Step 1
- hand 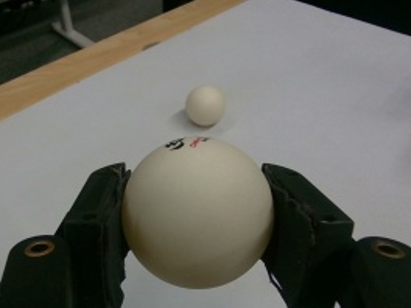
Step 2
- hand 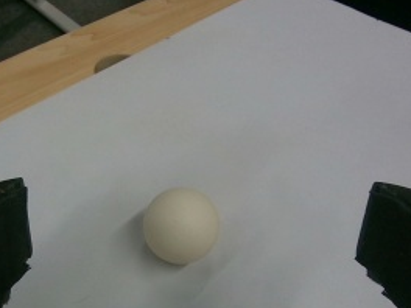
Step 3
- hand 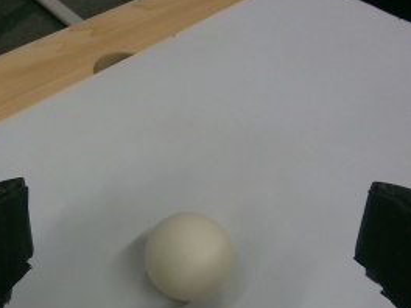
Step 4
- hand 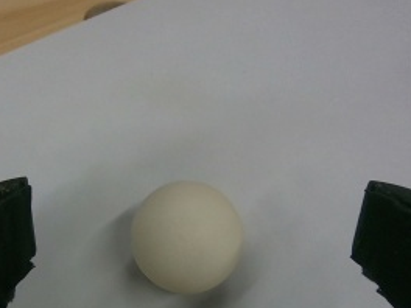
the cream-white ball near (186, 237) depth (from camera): 10.7 cm.
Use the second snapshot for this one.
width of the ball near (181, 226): 4.0 cm.
